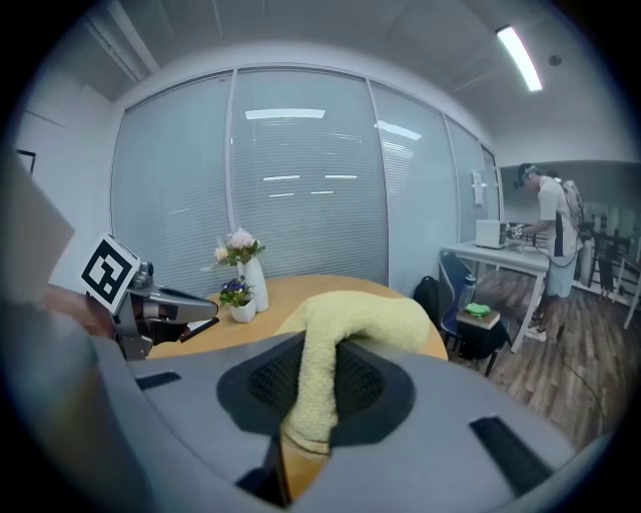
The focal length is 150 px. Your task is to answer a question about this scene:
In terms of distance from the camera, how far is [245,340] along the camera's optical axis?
1.212ft

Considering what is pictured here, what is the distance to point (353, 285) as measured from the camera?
28.48 inches

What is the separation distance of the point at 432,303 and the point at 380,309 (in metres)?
1.446

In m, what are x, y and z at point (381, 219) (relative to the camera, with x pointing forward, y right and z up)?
(1.104, 0.445, 0.289)

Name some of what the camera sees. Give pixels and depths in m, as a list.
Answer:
- cloth [371,311]: 0.094 m

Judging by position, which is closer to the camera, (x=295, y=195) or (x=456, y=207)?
(x=295, y=195)

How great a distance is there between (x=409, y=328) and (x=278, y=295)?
25.51 inches

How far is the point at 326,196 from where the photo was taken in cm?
96.2

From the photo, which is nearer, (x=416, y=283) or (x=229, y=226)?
(x=229, y=226)

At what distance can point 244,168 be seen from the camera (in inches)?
30.99

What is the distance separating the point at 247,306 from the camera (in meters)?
0.448

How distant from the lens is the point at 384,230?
1.128 m

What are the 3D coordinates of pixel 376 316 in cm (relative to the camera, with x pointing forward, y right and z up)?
(9.2, 3.5, -3.9)

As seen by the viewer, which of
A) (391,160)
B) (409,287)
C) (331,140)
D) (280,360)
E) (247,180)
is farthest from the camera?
(409,287)

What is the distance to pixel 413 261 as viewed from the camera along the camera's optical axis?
127.4cm

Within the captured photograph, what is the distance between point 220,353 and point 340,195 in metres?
1.052

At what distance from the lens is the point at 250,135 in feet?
2.464

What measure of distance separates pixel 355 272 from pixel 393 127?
129.9cm
